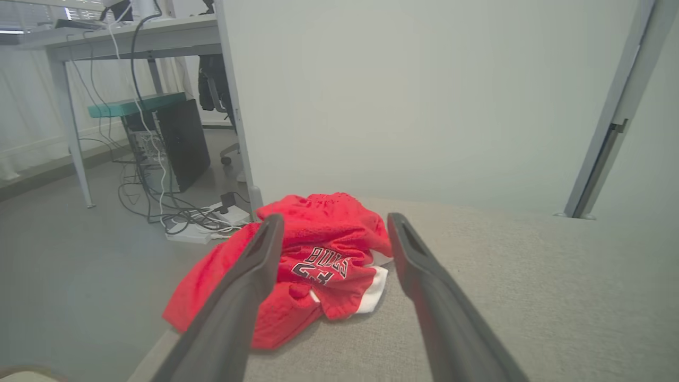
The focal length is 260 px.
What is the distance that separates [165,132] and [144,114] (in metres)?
0.12

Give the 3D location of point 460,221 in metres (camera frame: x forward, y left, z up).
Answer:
(0.429, -0.201, -0.060)

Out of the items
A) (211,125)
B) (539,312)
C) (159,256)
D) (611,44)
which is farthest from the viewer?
(211,125)

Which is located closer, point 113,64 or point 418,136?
point 418,136

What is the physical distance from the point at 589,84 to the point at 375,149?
51.1cm

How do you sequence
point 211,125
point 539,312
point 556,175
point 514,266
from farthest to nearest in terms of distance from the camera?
point 211,125, point 556,175, point 514,266, point 539,312

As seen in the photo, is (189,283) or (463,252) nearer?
(189,283)

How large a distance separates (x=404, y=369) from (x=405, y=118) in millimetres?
582

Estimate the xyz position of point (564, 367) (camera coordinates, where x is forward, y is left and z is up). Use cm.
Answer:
(21.0, -19.2, -15.5)

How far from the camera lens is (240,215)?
3.689 feet

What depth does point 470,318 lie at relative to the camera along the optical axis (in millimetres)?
61

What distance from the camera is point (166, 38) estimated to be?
72.8cm

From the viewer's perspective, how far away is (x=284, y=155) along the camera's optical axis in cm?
80.8

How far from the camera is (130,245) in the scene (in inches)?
38.68

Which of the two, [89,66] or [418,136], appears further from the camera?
[89,66]

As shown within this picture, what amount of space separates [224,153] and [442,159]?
56.31 inches

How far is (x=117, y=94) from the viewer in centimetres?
181.8

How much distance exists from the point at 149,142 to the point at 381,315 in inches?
52.03

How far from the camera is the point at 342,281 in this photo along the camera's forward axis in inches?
9.81

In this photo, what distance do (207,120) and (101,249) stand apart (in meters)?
1.70

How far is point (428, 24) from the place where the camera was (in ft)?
1.93

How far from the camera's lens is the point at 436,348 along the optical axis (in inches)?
2.44

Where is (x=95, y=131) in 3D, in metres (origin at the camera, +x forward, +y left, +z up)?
(1.713, 1.655, 0.371)
